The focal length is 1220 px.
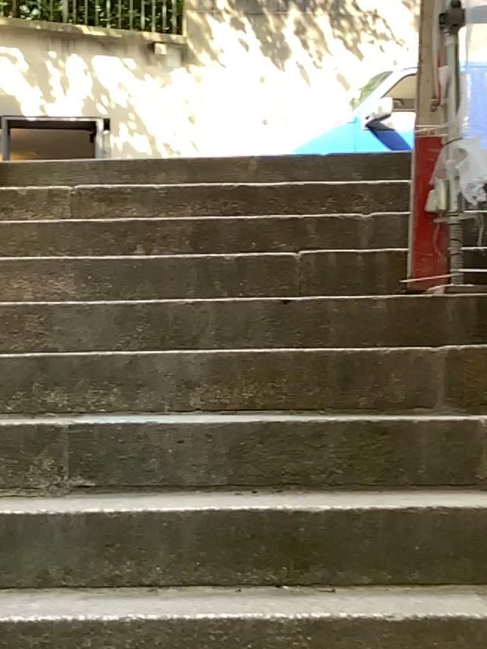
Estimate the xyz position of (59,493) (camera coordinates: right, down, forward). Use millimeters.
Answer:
(-431, 395, 2839)

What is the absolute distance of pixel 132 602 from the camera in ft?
7.68

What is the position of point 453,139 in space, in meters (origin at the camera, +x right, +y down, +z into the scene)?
(0.65, -0.58, 3.82)

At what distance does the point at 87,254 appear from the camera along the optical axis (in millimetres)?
4212

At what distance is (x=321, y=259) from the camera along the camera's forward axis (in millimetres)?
4059

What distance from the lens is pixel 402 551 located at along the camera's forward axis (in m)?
2.60

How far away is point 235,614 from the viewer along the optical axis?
2311 mm

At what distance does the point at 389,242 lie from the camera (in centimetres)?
415

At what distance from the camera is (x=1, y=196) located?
4637 mm

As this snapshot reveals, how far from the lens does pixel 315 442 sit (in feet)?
9.87

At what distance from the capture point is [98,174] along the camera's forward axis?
4.88m

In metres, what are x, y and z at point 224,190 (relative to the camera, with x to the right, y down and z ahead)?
(-0.07, -0.51, 4.67)
